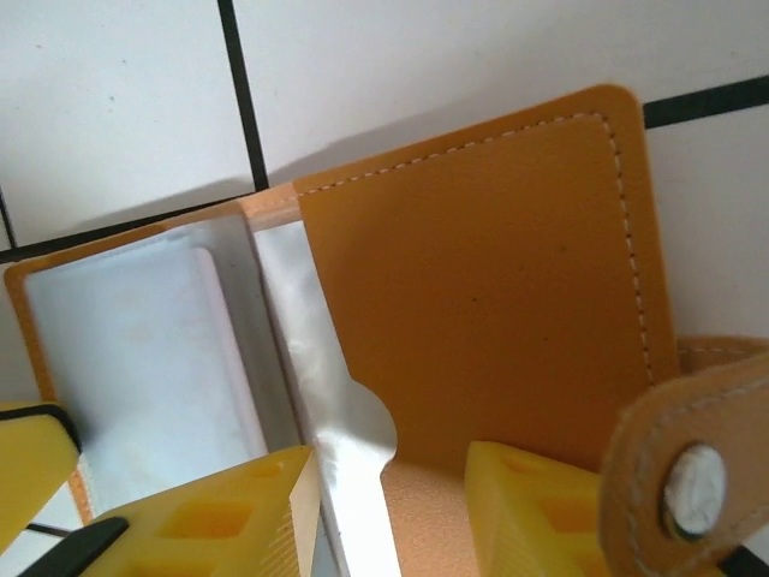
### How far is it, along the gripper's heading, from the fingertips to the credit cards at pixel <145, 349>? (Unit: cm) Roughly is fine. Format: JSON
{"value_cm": 2}

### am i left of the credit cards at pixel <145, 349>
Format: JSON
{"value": false}

